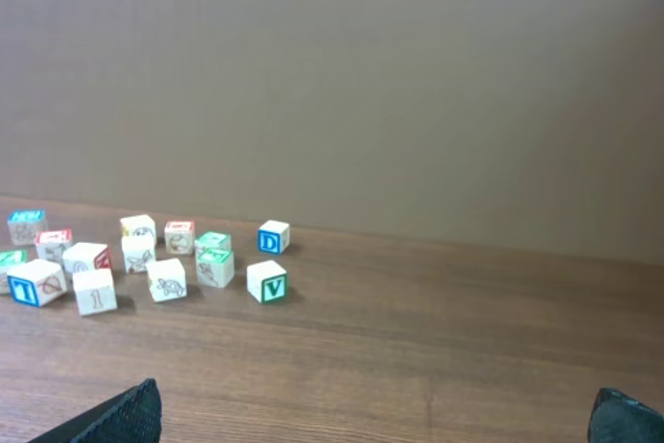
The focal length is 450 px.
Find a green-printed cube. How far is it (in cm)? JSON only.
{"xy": [0, 261], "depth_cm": 41.0}
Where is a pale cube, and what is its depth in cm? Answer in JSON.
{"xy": [92, 281], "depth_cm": 39.8}
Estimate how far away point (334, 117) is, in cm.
56.7
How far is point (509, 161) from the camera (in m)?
0.59
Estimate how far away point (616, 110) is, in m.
0.56
